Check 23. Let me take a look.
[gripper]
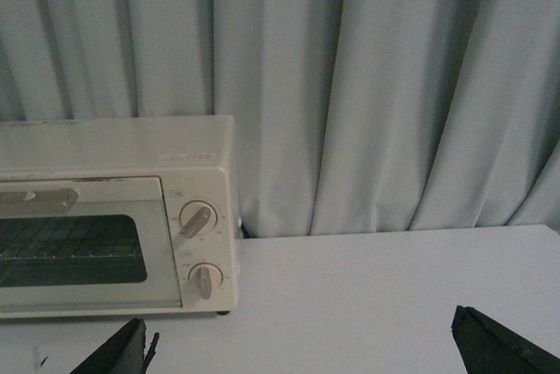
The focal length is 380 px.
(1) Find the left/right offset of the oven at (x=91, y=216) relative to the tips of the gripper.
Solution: 6.8 in left
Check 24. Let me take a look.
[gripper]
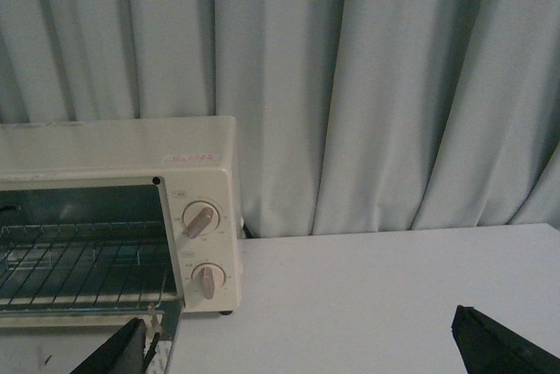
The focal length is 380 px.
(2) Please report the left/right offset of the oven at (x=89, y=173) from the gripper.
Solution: 6.5 in left
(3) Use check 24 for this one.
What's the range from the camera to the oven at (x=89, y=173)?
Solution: 14.2 in
